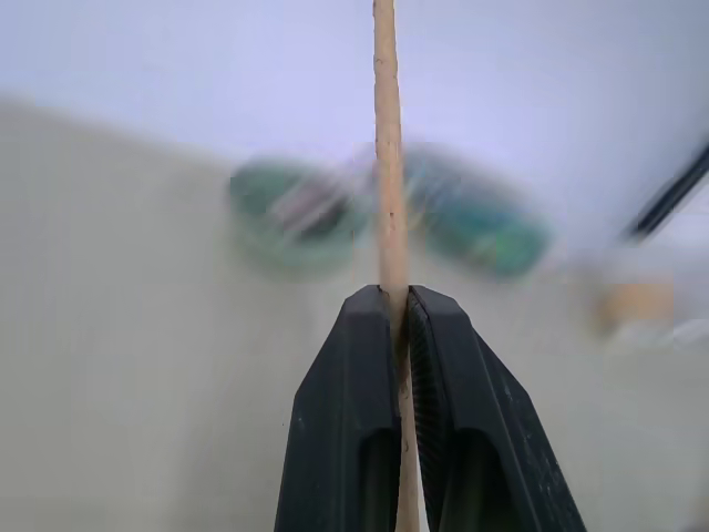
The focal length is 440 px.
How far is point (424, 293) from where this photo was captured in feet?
0.299

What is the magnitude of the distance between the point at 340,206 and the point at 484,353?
363mm

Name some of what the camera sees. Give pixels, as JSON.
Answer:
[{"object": "stick", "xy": [383, 143]}]

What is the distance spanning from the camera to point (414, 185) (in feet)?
1.573

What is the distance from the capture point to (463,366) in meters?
0.068

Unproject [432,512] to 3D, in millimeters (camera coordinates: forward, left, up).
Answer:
(71, -13, -40)

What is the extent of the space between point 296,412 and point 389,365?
0.61 inches

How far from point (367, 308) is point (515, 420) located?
0.031 meters

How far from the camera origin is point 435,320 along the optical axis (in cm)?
7.6

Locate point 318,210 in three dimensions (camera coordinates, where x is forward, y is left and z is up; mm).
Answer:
(407, 33, 52)

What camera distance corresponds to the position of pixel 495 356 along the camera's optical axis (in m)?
0.072

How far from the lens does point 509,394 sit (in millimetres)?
65

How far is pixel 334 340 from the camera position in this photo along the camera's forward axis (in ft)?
0.238

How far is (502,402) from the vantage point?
6.4cm
